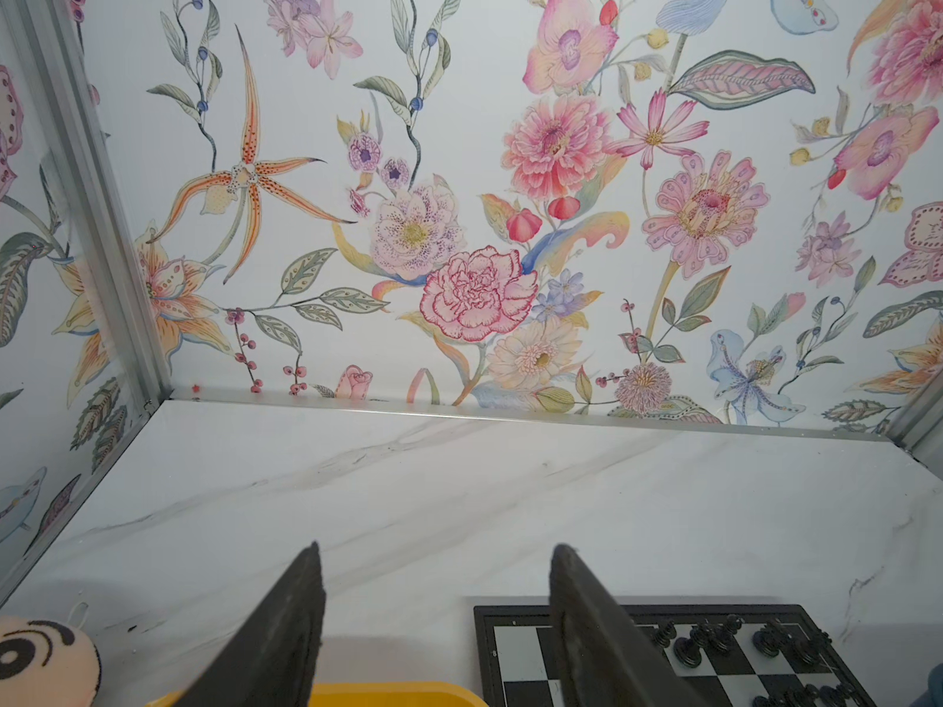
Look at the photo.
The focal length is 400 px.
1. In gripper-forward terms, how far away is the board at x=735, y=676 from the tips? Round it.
11 centimeters
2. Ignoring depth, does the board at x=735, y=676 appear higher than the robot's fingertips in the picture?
No
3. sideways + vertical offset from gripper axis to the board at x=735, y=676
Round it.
Right: 24 centimeters and down: 28 centimeters
